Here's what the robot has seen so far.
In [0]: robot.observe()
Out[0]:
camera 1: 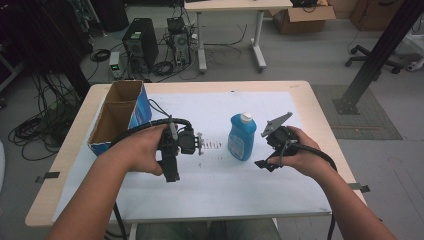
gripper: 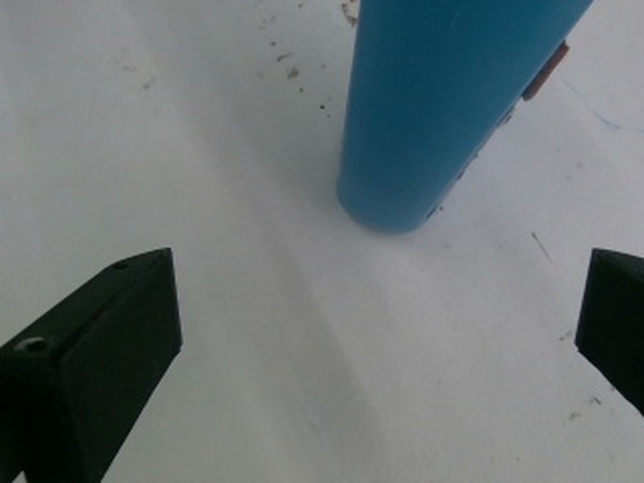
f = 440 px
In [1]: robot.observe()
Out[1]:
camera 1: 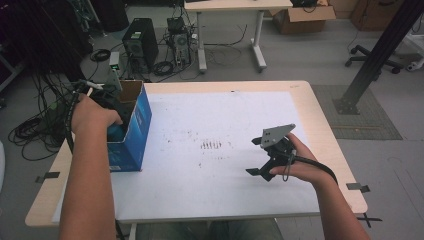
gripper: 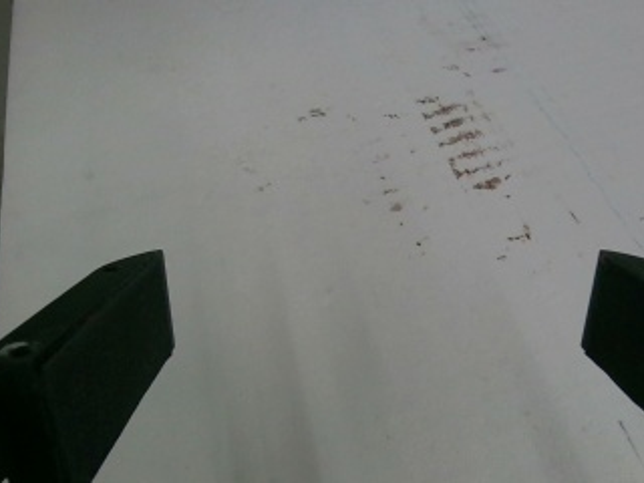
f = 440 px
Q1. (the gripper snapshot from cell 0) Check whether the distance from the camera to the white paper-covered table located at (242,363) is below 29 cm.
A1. Yes

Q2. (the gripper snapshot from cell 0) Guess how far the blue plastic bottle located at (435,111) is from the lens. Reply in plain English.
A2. It's about 9.8 cm away.

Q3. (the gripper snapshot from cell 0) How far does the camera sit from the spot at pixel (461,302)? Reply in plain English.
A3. It's roughly 18.6 cm from the lens.

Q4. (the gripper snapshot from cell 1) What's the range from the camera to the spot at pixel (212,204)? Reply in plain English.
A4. The spot at pixel (212,204) sits about 21.8 cm away.

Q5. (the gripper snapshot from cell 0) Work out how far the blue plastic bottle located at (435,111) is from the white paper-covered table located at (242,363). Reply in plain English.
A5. Roughly 12.8 cm in a straight line.

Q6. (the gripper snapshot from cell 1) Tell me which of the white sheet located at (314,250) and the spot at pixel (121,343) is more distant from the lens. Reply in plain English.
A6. The more distant is the white sheet located at (314,250).

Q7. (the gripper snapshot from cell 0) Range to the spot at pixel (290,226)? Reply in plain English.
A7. It's about 19.4 cm away.

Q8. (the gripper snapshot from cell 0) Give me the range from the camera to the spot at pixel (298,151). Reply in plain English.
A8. Depth: 20.2 cm.

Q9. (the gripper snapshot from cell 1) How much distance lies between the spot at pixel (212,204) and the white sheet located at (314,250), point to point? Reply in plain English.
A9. Estimated: 5.6 cm.

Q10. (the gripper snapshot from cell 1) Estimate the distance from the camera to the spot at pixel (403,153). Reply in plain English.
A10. I'd estimate 24.0 cm.

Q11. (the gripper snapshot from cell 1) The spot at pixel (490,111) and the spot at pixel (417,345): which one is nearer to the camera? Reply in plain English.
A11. The spot at pixel (417,345).

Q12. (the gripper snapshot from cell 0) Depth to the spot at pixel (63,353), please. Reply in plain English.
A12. 6.2 cm or so.

